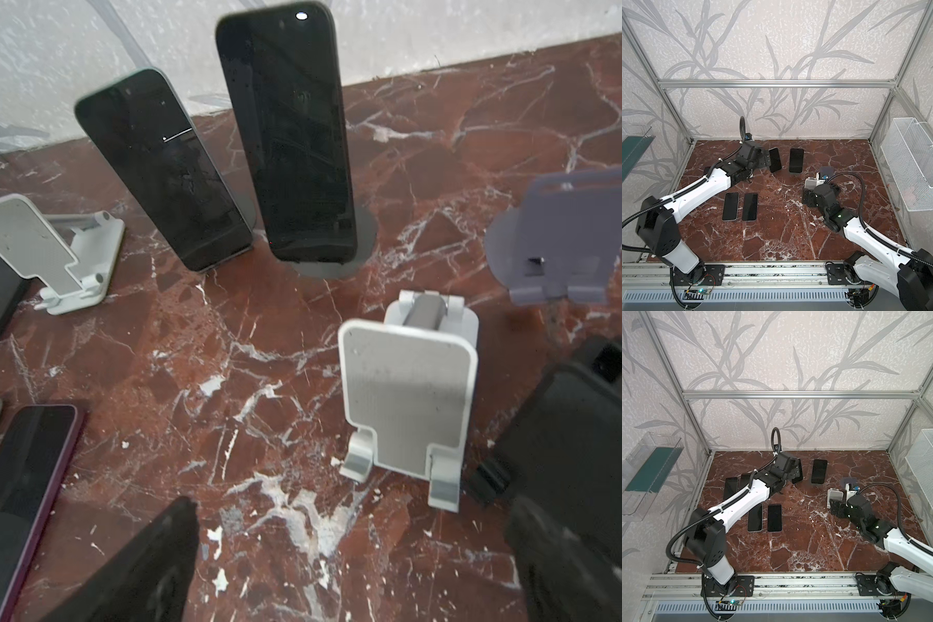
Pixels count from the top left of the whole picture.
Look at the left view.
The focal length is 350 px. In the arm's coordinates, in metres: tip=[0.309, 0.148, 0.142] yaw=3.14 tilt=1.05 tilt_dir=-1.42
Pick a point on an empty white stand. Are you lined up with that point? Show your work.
Empty white stand: at (406, 393)
Spot straight below the gripper: (404, 532)
Gap right in the picture ≈ 0.015 m
Gap up in the picture ≈ 0.054 m
Picture right, in the arm's axes = (cos(yaw), sin(yaw)) = (cos(3.14), sin(3.14)) = (-1.000, 0.002)
Picture up, in the arm's axes = (-sin(yaw), cos(yaw)) = (-0.002, -1.000)
Move = gap right · picture right + gap up · picture up = 0.015 · (-1.000, 0.002) + 0.054 · (-0.002, -1.000) = (-0.015, -0.054) m
New position = tip + move = (0.309, 0.148) + (-0.015, -0.054) = (0.294, 0.094) m
Length of the move = √((-0.015)² + (-0.054)²) = 0.056 m
Lined up (within 0.02 m)? 0.056 ≥ 0.02, so no
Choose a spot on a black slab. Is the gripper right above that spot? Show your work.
Black slab: at (616, 475)
Spot straight below the gripper: (404, 532)
Gap right in the picture ≈ 0.091 m
Gap up in the picture ≈ 0.013 m
Picture right, in the arm's axes = (cos(yaw), sin(yaw)) = (cos(3.14), sin(3.14)) = (-1.000, 0.002)
Picture up, in the arm's axes = (-sin(yaw), cos(yaw)) = (-0.002, -1.000)
Move = gap right · picture right + gap up · picture up = 0.091 · (-1.000, 0.002) + 0.013 · (-0.002, -1.000) = (-0.091, -0.013) m
New position = tip + move = (0.309, 0.148) + (-0.091, -0.013) = (0.218, 0.135) m
Length of the move = √((-0.091)² + (-0.013)²) = 0.092 m
Lined up (within 0.02 m)? 0.092 ≥ 0.02, so no
